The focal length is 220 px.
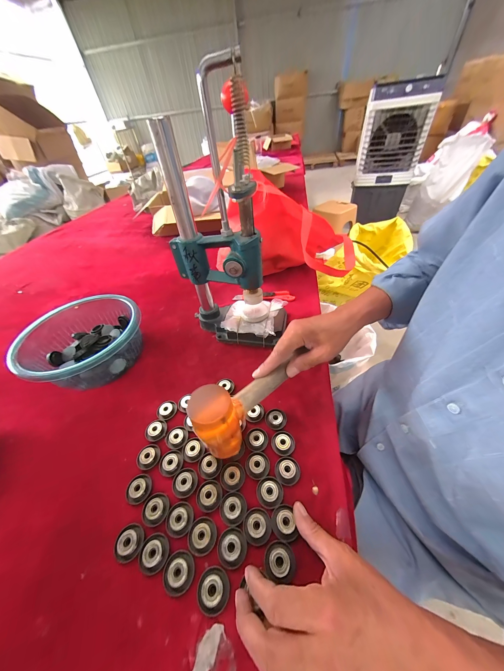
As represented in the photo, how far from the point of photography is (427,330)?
0.909 ft

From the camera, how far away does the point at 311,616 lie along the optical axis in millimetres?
173

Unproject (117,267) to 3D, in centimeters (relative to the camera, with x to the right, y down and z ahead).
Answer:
(-48.9, -24.9, 79.0)

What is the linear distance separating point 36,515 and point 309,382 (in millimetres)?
426

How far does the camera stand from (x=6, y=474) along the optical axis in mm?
323

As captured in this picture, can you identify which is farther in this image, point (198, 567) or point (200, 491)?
point (200, 491)

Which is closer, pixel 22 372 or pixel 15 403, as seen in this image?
pixel 22 372

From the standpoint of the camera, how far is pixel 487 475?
0.622ft

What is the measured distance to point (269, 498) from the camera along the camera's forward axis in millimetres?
271

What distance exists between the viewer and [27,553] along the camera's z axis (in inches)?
10.21

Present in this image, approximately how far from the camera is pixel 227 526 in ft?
0.853

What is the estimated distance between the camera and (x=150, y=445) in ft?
1.088

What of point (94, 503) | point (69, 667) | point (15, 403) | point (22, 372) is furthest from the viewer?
point (15, 403)

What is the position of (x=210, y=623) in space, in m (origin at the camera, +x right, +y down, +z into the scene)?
(-0.040, 0.283, 0.214)

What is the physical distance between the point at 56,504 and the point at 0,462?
0.133 m

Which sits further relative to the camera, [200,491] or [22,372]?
[22,372]

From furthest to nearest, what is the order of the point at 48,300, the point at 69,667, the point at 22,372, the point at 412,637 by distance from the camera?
1. the point at 48,300
2. the point at 22,372
3. the point at 69,667
4. the point at 412,637

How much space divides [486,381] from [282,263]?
545 mm

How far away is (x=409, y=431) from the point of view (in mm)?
288

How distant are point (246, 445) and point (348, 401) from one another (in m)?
0.266

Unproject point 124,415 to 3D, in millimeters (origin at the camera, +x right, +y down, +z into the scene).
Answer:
(-217, 136, 370)

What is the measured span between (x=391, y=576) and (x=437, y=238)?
0.471 m

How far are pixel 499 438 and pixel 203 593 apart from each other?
0.315 metres
